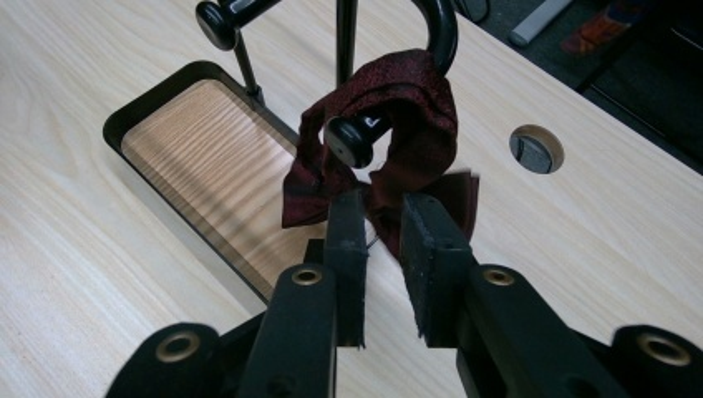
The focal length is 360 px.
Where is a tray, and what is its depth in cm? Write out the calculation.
Position in the image: (191, 156)
Opposite edges: (181, 216), (279, 119)
Apparent size = √((279 - 181)² + (216 - 119)²) = 138 px
True size ≈ 10.3 cm
Distance = focal length × true size / apparent size = 360 × 10.3 / 138 = 26.9 cm
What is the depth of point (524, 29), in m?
1.215
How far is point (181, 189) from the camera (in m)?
0.264
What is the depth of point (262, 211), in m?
0.263
